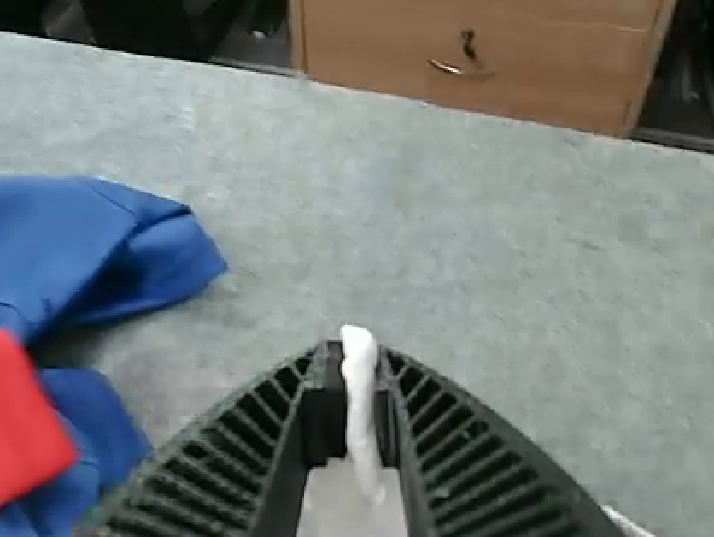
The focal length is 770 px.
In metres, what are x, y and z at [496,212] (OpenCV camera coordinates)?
(0.063, -0.025, 0.350)

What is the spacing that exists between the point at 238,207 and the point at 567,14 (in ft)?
2.890

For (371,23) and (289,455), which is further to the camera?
(371,23)

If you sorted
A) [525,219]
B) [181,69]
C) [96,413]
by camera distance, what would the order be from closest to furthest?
1. [96,413]
2. [525,219]
3. [181,69]

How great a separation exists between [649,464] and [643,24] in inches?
37.20

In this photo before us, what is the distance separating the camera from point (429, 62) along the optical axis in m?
1.212

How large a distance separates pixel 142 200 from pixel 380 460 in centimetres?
22.8

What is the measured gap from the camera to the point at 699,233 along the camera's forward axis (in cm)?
34.2

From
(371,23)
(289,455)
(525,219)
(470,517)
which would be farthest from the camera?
(371,23)

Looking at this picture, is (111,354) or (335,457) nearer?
(335,457)

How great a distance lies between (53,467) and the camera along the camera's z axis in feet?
0.740

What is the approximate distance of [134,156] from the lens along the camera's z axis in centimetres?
37.9

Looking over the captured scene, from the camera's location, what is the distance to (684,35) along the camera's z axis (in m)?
1.493

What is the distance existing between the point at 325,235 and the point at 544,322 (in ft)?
0.331

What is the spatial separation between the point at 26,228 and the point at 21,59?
0.172m

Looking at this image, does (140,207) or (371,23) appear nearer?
(140,207)

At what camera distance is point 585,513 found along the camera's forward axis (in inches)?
3.51

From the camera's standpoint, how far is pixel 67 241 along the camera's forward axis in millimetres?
304

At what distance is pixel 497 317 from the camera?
1.017 feet

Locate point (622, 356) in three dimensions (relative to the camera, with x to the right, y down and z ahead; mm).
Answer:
(102, 34, 298)

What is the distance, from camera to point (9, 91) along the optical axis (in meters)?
0.415

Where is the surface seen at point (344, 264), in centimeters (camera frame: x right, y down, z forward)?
(-0.5, -0.2, 32.9)

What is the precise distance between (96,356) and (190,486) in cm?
21.7
